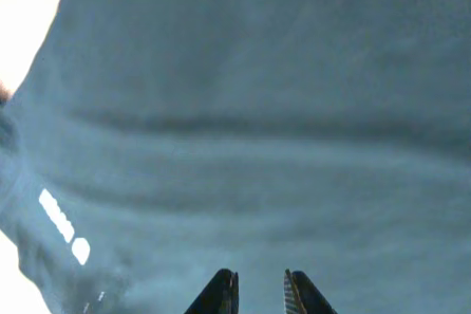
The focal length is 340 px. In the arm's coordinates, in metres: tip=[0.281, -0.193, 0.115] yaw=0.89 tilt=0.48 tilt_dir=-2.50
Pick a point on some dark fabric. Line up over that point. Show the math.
Dark fabric: at (331, 124)
Spot straight below the gripper: (358, 159)
Offset right in the picture ≈ -0.017 m
Offset up in the picture ≈ 0.020 m
Picture right, in the arm's axes = (cos(yaw), sin(yaw)) = (cos(0.89), sin(0.89)) = (0.629, 0.777)
Picture up, in the arm's axes = (-sin(yaw), cos(yaw)) = (-0.777, 0.629)
Move = offset right × picture right + offset up × picture up = -0.017 × (0.629, 0.777) + 0.020 × (-0.777, 0.629) = (-0.026, -0.001) m
Goal = tip + move = (0.281, -0.193) + (-0.026, -0.001) = (0.255, -0.194) m
Distance to move = √((-0.026)² + (-0.001)²) = 0.026 m
Lined up before moving (within 0.02 m)? 0.026 ≥ 0.02, so no
